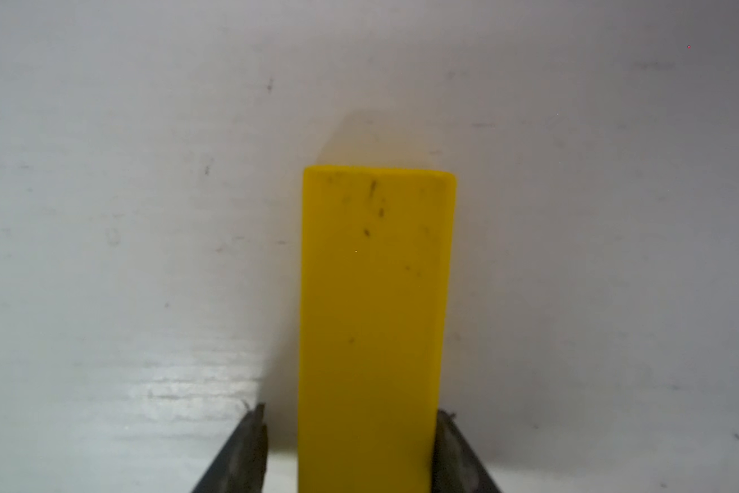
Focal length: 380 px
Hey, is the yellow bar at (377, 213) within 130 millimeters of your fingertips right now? yep
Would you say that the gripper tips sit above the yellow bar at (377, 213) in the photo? nope
